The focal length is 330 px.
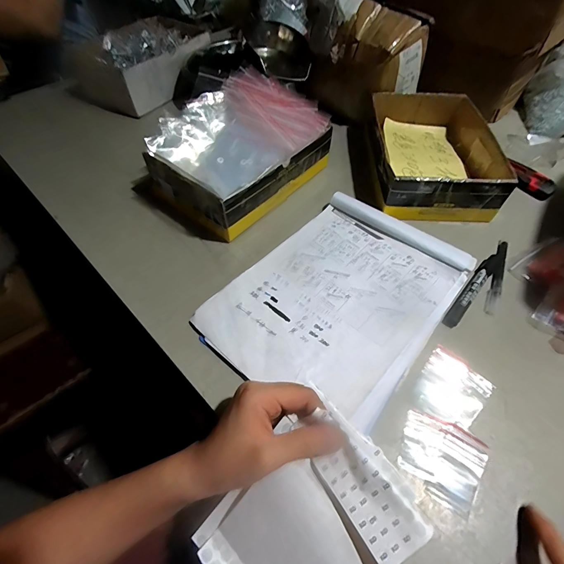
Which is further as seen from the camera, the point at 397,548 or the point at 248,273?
the point at 248,273

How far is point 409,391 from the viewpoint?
352 mm

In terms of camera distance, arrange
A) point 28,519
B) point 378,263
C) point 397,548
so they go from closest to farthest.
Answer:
point 397,548, point 28,519, point 378,263

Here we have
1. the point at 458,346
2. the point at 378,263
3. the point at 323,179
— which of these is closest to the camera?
the point at 458,346

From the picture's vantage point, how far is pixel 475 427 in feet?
1.098

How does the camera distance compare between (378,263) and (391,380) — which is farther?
(378,263)

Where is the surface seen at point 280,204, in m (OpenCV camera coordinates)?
(-0.003, -0.123, 0.514)

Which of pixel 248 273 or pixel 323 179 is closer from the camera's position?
pixel 248 273

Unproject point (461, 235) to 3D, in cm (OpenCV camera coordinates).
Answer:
(27.0, -7.0, 49.0)

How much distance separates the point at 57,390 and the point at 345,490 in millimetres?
602

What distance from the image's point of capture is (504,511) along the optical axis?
29.2cm

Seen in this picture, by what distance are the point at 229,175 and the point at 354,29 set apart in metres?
0.337

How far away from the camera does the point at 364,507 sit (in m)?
0.267

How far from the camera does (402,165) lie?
1.772 ft

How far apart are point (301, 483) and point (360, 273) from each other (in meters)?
0.258

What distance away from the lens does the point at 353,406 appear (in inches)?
13.20

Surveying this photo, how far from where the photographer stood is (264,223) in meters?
0.492

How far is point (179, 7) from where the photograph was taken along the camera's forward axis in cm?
107.1

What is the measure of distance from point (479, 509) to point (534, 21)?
27.87 inches

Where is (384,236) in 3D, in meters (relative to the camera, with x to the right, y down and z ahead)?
(0.148, -0.066, 0.470)

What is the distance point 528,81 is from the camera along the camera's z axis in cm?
65.9

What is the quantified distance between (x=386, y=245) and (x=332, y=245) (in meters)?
0.075

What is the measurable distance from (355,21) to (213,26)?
0.665 metres
